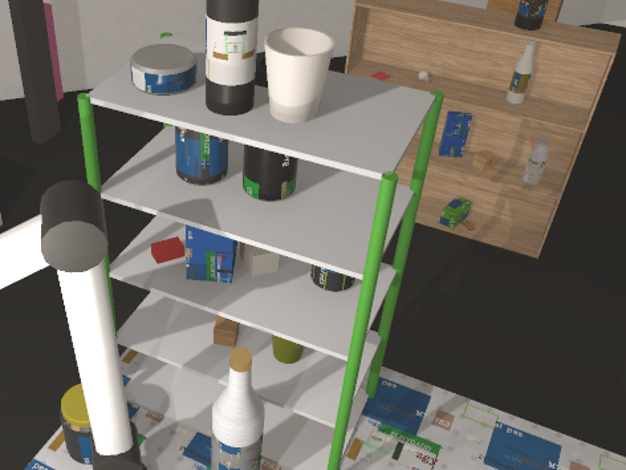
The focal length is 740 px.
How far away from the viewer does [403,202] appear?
1.043 metres

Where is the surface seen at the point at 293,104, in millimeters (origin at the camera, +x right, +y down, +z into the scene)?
(-24, -152, 877)

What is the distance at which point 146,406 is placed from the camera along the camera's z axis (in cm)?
125.3

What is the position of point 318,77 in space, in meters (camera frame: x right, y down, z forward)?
(0.005, -0.179, 0.864)

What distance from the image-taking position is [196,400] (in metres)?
1.277

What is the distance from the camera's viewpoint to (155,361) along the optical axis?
1.337 metres

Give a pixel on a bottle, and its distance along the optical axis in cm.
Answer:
(236,434), 102.5 cm

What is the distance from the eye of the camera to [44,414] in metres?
2.200

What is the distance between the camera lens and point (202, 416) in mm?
1252

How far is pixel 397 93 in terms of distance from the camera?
0.977m

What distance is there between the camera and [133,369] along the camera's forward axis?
4.351 feet

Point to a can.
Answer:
(163, 69)
